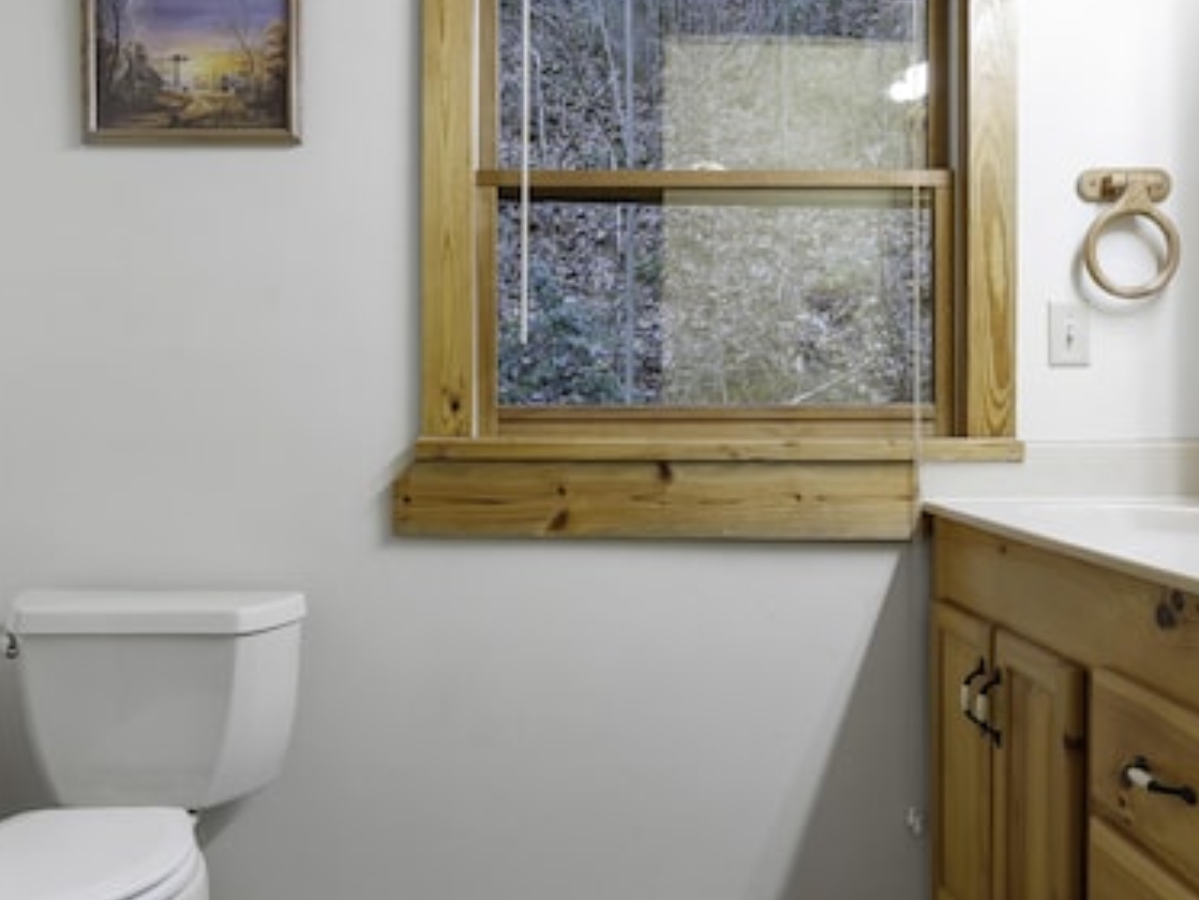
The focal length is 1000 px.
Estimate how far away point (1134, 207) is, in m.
1.876
